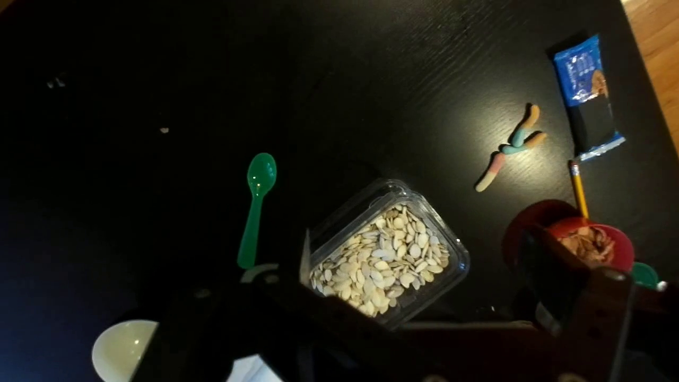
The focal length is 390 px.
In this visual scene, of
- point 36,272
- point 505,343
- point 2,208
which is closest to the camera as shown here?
point 505,343

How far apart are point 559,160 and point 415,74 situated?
0.216m

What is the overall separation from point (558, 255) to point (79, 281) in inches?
21.77

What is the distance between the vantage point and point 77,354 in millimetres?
534

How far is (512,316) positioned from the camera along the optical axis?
0.566m

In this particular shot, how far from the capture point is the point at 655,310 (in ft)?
0.361

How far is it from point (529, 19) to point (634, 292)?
15.91 inches

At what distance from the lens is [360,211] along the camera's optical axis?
48.1 cm

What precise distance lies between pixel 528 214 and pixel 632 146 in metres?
0.149

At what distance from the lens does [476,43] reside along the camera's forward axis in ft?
1.412

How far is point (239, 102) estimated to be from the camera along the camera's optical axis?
433 mm

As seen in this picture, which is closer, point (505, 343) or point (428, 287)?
point (505, 343)

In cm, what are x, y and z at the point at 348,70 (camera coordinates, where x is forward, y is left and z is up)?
(43.0, -0.7, 13.6)

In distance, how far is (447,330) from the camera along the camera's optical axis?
0.096 m

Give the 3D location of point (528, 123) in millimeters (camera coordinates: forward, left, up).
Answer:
(464, -223, 84)

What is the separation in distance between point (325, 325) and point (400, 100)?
0.391 m

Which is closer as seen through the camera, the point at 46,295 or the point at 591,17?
the point at 591,17

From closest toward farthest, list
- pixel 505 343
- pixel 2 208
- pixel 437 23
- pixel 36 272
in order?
pixel 505 343, pixel 437 23, pixel 2 208, pixel 36 272

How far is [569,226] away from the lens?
0.492 m

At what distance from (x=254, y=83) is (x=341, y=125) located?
4.22 inches

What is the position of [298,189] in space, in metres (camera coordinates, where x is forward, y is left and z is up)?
(0.476, 0.052, 0.005)

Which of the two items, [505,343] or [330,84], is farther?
[330,84]

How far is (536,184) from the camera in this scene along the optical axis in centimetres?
49.6
